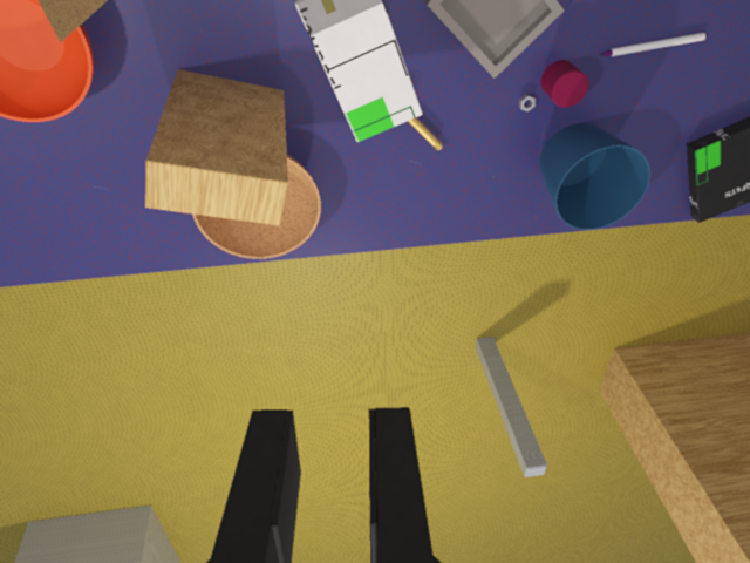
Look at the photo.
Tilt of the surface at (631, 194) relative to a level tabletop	83°
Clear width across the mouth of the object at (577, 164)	107 millimeters
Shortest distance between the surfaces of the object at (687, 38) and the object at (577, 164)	79 millimeters
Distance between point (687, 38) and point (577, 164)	176 millimeters
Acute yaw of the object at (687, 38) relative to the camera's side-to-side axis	7°
